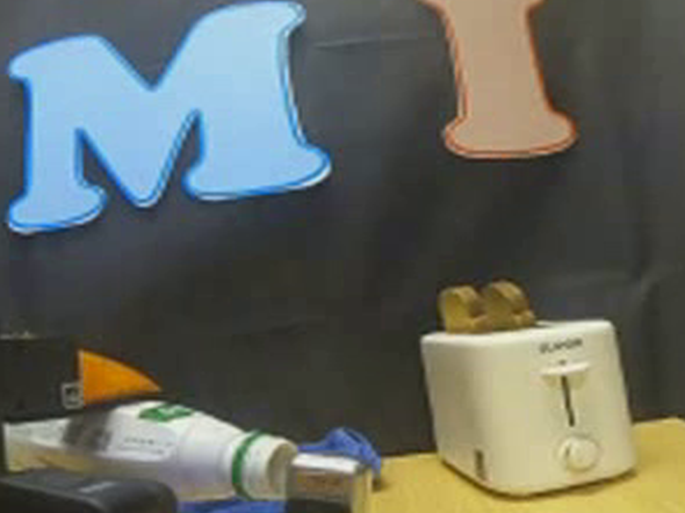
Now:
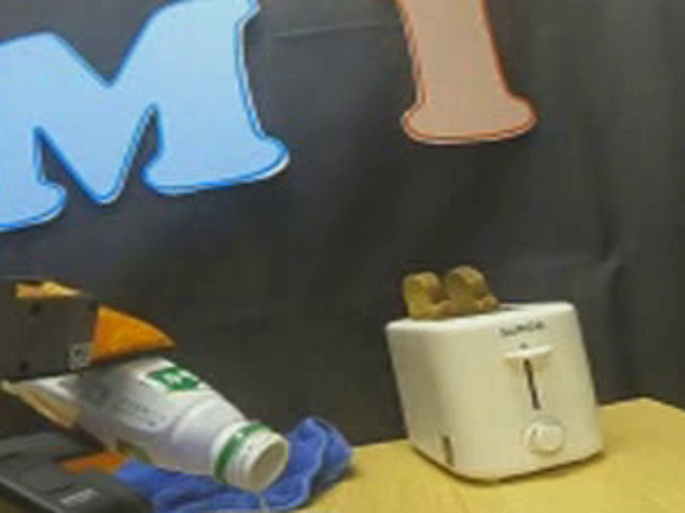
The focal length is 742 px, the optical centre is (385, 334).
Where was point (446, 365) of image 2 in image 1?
[482, 380]
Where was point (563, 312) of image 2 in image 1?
[600, 329]
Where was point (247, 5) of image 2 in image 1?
[292, 14]
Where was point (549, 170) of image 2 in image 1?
[588, 187]
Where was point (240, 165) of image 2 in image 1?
[281, 173]
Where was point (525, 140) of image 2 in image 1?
[566, 156]
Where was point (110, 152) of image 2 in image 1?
[151, 156]
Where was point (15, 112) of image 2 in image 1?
[56, 113]
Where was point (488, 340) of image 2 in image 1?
[526, 355]
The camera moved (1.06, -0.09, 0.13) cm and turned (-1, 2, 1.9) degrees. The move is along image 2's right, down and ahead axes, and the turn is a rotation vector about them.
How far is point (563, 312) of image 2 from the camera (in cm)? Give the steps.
Same point in image 1: (600, 329)
Lens distortion: too large to triangulate
Depth ≈ 57.7 cm
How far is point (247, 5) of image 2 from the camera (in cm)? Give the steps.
Same point in image 1: (292, 14)
Lens distortion: too large to triangulate
Depth ≈ 80.3 cm
